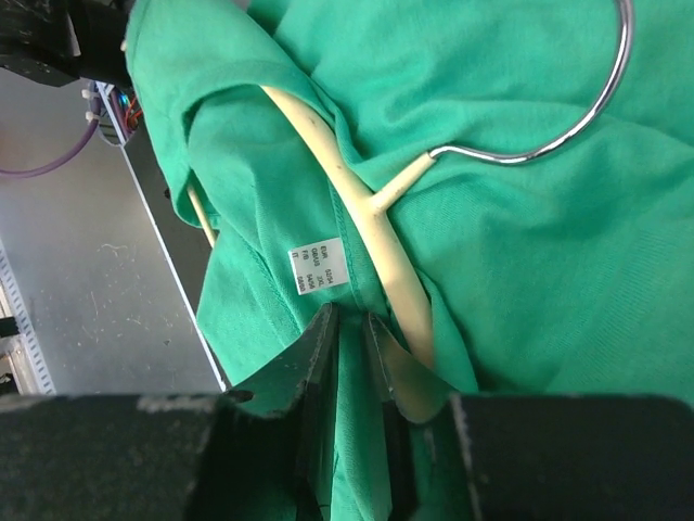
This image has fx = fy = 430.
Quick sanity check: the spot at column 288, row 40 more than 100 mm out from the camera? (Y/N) Y
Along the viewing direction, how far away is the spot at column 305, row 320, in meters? 0.141 m
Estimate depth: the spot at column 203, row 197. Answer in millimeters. 233 mm
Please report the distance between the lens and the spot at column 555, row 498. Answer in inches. 1.1 in
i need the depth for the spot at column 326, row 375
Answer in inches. 4.0 in
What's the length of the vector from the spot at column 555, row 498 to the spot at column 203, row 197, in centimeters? 23.2 cm
